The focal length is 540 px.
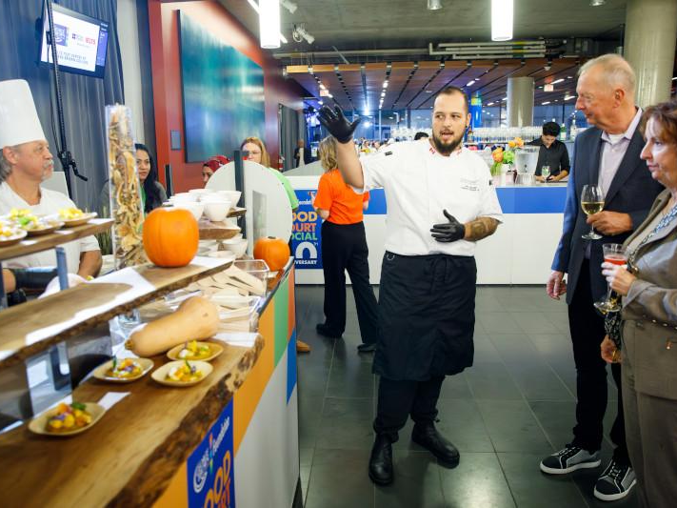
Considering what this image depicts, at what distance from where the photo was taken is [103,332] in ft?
4.46

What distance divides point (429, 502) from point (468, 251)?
3.86 feet

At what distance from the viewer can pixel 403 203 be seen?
2569 mm

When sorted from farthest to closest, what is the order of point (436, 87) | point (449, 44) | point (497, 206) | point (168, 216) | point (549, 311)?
point (436, 87)
point (449, 44)
point (549, 311)
point (497, 206)
point (168, 216)

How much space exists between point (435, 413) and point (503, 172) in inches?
189

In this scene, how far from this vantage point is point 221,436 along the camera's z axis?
1.43 m

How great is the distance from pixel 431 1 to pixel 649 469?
7.71 metres

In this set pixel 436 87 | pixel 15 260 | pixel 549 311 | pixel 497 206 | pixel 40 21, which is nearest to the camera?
pixel 15 260

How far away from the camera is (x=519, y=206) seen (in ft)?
20.7

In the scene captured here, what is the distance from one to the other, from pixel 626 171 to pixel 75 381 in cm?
233

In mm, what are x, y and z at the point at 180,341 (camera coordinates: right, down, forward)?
(-402, 223, 1359)

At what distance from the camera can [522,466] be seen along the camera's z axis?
2.77 metres

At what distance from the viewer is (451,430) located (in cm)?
314

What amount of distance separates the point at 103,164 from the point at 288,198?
3.10 metres

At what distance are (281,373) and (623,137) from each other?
1.83 metres

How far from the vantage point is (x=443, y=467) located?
2.76 m

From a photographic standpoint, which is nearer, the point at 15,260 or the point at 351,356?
the point at 15,260

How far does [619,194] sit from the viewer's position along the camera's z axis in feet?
8.07

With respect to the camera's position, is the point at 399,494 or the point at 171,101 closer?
the point at 399,494

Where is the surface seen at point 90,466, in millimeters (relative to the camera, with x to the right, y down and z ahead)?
(-414, 355, 890)

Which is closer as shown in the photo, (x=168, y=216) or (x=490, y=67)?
(x=168, y=216)

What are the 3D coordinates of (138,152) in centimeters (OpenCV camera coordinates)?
(-149, -76, 397)

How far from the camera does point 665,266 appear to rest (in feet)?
5.67
